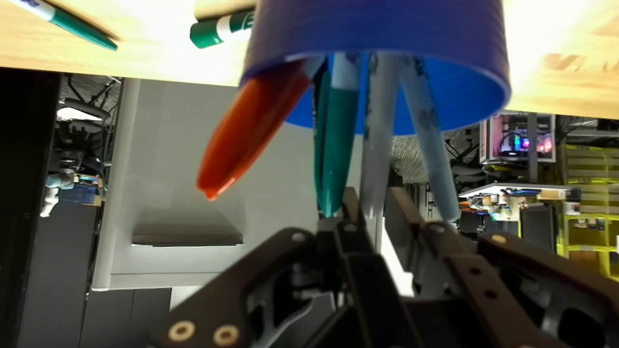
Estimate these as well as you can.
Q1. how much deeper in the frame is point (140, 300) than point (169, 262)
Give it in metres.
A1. 5.44 m.

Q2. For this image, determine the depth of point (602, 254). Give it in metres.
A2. 2.66 m.

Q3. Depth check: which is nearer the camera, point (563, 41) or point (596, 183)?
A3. Point (563, 41).

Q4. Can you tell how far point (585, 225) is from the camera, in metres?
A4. 2.67 m.

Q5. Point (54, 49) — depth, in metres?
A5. 0.32 m.

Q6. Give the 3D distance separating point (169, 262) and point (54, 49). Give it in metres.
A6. 0.99 m.

